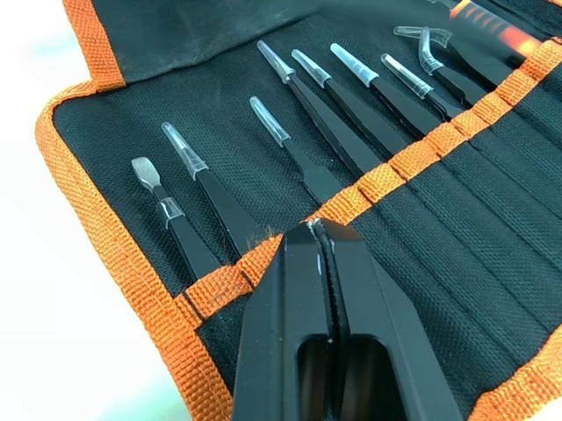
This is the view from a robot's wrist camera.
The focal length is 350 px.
Query: the depth at the orange strip at x=387, y=179? Round it.
Result: 5 inches
Query: Is it the case that the spot at pixel x=57, y=379 is closer to the camera than the spot at pixel x=174, y=155? Write 1 for yes and 0 for no.
Result: 1
Query: distance camera the spot at pixel x=291, y=168
Round it.
Result: 5 inches
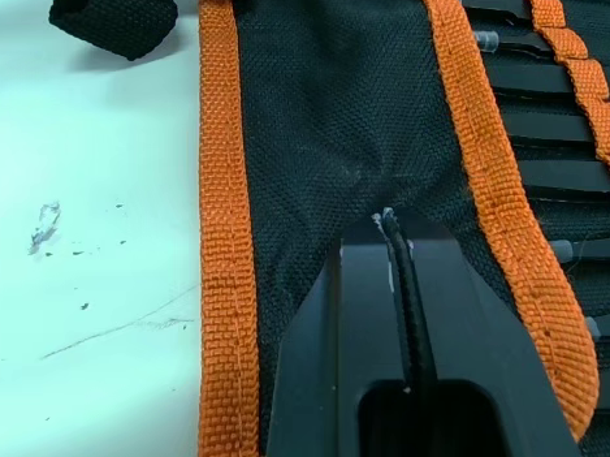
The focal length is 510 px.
Query: the depth at the spot at pixel x=351, y=11? Round it.
Result: 5 inches
Query: Is it the case that the spot at pixel x=519, y=48 is closer to the camera than the spot at pixel x=372, y=277? Write 1 for yes and 0 for no.
Result: 0
Query: distance camera the spot at pixel x=578, y=220
Round it.
Result: 4 inches
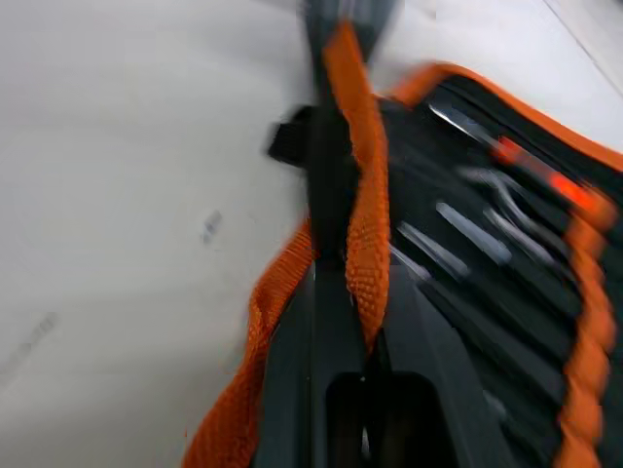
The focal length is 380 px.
Query: the depth at the spot at pixel x=600, y=327? Round it.
Result: 5 inches
Query: Is it the case that the spot at pixel x=434, y=337 is closer to the camera than the small black strap at x=289, y=143? Write 1 for yes and 0 for no.
Result: 1
Query: distance camera the spot at pixel x=282, y=160
Round it.
Result: 5 inches
